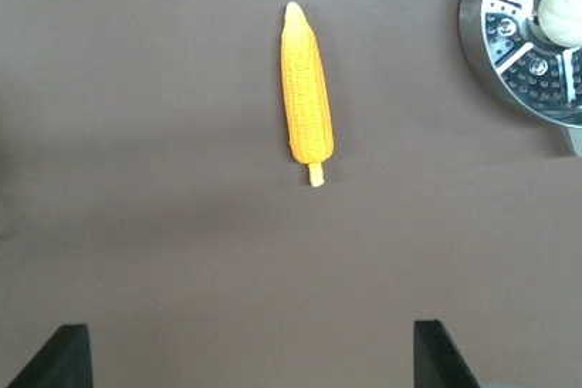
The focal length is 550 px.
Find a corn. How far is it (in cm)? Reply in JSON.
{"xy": [307, 107], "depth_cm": 60.3}
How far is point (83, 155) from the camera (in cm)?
65.7
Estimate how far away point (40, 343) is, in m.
0.70
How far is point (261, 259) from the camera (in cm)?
67.9
